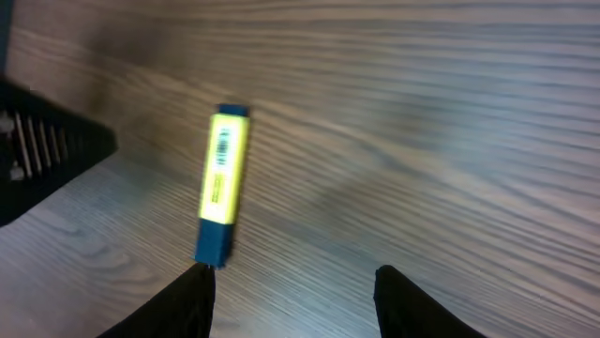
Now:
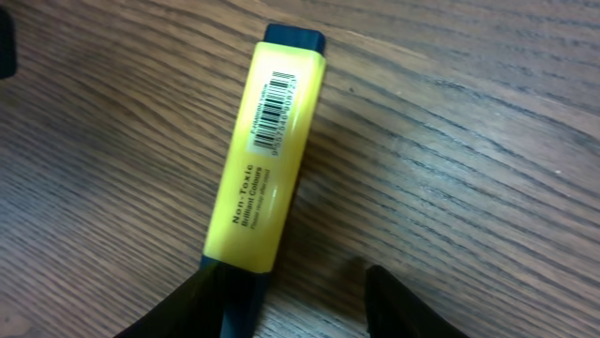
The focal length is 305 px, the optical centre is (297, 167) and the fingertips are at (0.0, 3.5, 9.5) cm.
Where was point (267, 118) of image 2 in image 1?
[221, 151]
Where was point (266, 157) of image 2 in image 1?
[222, 169]
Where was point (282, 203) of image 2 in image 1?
[232, 190]
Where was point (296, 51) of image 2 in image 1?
[231, 117]
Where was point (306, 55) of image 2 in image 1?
[235, 119]
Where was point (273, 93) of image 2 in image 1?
[222, 139]
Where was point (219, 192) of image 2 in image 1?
[203, 188]
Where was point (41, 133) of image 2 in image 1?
[123, 162]
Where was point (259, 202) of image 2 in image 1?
[221, 190]
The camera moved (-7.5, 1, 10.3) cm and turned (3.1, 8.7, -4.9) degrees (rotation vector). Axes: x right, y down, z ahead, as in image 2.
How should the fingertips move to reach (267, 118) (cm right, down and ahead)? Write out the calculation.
Same point in image 1: (221, 151)
Lens distortion: small
Without the rotation = (221, 151) rotated by (-3.1, -8.7, 4.9) degrees = (171, 158)
Shift in x = 171 - 267 = -96 px
Pixels from centre = 171 - 297 = -126 px
Depth = (focal length * move right - pixels from centre * move ahead) / shift = (305 * (-7.5) - (-126) * 10.3) / (-96) = (-2287.5 - (-1297.8)) / (-96) = -989.7 / (-96) = 10.3 cm
Right of the camera = (x - centre x) * depth / focal length = (267 - 297) * 10.3 / 305 = -1.0 cm
Down from the camera = (y - centre y) * depth / focal length = (118 - 167) * 10.3 / 305 = -1.7 cm
From the fingertips = (right, down, depth) - fingertips = (-1.0, -1.7, 10.3) - (0.0, 3.5, 9.5) = (-1.0, -5.2, 0.8) cm
If I closed now, would that point be between the fingertips? no
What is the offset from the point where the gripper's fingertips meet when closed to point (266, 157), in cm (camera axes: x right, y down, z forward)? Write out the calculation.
Same point in image 1: (222, 169)
Lens distortion: small
Without the rotation = (222, 169) rotated by (-3.1, -8.7, 4.9) degrees = (170, 177)
Shift in x = 170 - 266 = -96 px
Pixels from centre = 170 - 297 = -127 px
Depth = (focal length * move right - pixels from centre * move ahead) / shift = (305 * (-7.5) - (-127) * 10.3) / (-96) = (-2287.5 - (-1308.1)) / (-96) = -979.4 / (-96) = 10.2 cm
Right of the camera = (x - centre x) * depth / focal length = (266 - 297) * 10.2 / 305 = -1.0 cm
Down from the camera = (y - centre y) * depth / focal length = (157 - 167) * 10.2 / 305 = -0.3 cm
From the fingertips = (right, down, depth) - fingertips = (-1.0, -0.3, 10.2) - (0.0, 3.5, 9.5) = (-1.0, -3.8, 0.7) cm
If I closed now, would that point be between the fingertips? no
